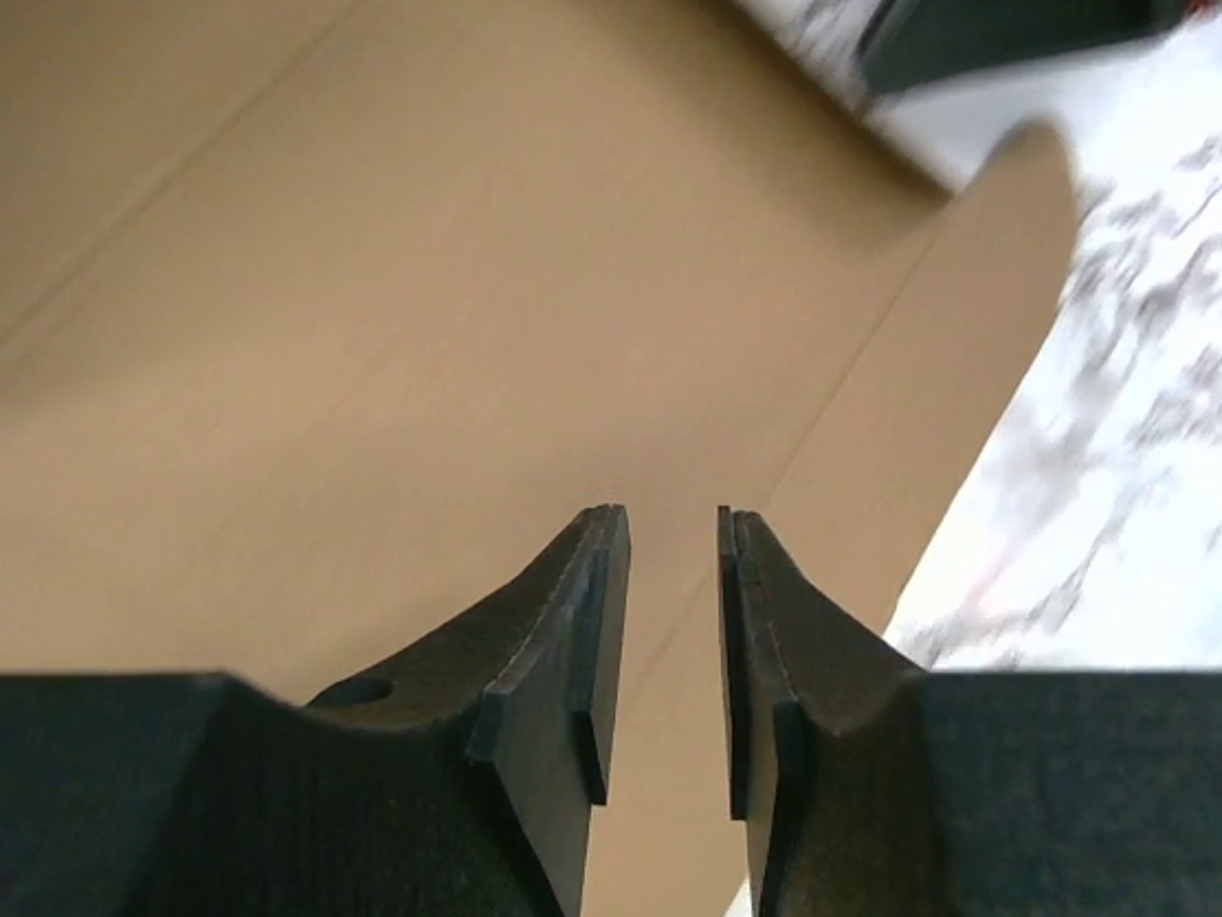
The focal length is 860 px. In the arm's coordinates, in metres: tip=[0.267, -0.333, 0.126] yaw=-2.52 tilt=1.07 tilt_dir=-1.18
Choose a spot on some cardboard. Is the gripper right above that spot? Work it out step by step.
Cardboard: at (427, 227)
Spot straight below the gripper: (545, 536)
Error right in the image ≈ -0.036 m
Error up in the image ≈ 0.085 m
Image right, in the arm's axes = (cos(yaw), sin(yaw)) = (cos(-2.52), sin(-2.52)) = (-0.813, -0.582)
Image up, in the arm's axes = (-sin(yaw), cos(yaw)) = (0.582, -0.813)
Move = error right × image right + error up × image up = -0.036 × (-0.813, -0.582) + 0.085 × (0.582, -0.813) = (0.079, -0.048) m
New position = tip + move = (0.267, -0.333) + (0.079, -0.048) = (0.346, -0.381) m
Length of the move = √(0.079² + (-0.048)²) = 0.092 m
Lined up (within 0.02 m)? 0.092 ≥ 0.02, so no
